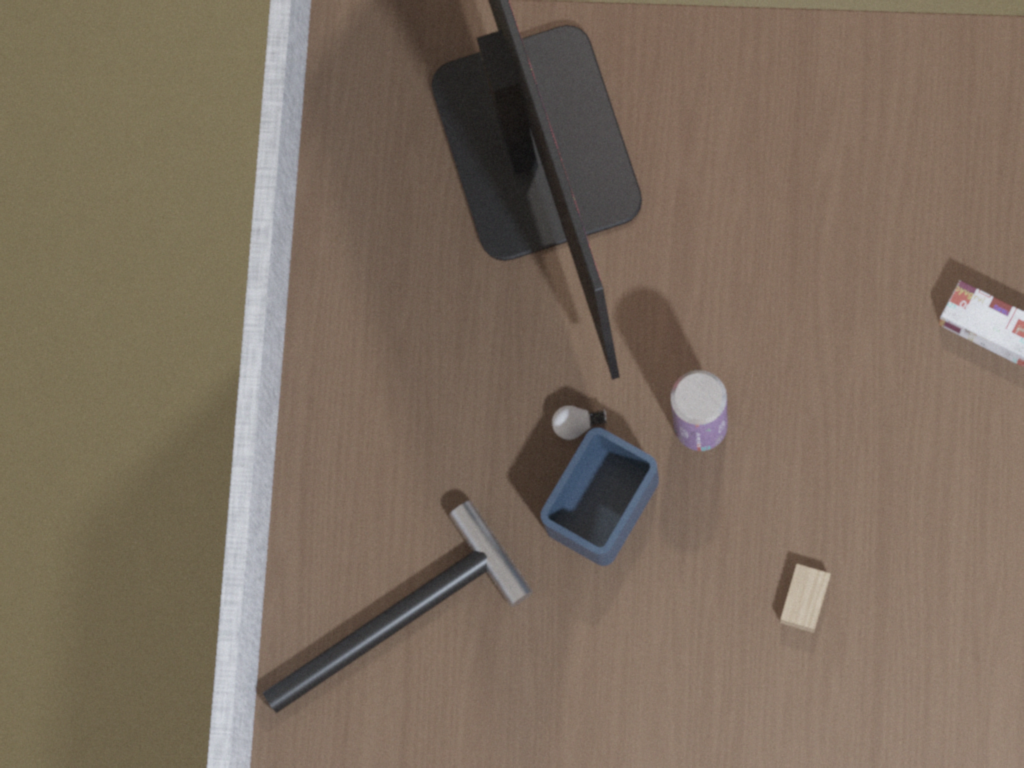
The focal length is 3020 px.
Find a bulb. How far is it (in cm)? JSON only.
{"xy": [576, 421], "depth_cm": 298.3}
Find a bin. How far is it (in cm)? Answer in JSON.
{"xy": [600, 496], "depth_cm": 299.4}
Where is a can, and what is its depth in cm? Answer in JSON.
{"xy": [699, 410], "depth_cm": 287.1}
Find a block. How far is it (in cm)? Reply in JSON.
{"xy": [805, 598], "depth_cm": 293.4}
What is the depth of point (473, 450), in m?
3.017
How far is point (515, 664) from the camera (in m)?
2.966
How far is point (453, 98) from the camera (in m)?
3.089
